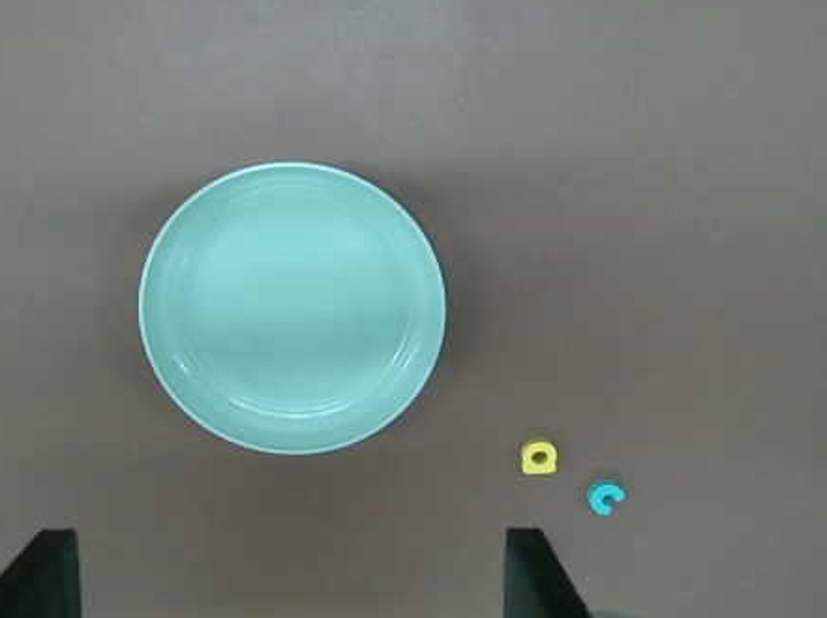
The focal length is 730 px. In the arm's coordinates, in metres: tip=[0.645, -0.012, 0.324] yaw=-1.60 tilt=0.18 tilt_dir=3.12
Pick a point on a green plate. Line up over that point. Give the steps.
Green plate: at (293, 298)
Spot straight below the gripper: (322, 233)
Gap right in the picture ≈ -0.021 m
Gap up in the picture ≈ -0.044 m
Picture right, in the arm's axes = (cos(yaw), sin(yaw)) = (cos(-1.60), sin(-1.60)) = (-0.029, -1.000)
Picture up, in the arm's axes = (-sin(yaw), cos(yaw)) = (1.000, -0.029)
Move = gap right * picture right + gap up * picture up = -0.021 * (-0.029, -1.000) + (-0.044) * (1.000, -0.029) = (-0.043, 0.022) m
New position = tip + move = (0.645, -0.012) + (-0.043, 0.022) = (0.602, 0.010) m
Distance to move = sqrt((-0.043)^2 + 0.022^2) = 0.048 m
Lined up before moving (within 0.02 m)? 0.048 >= 0.02, so no
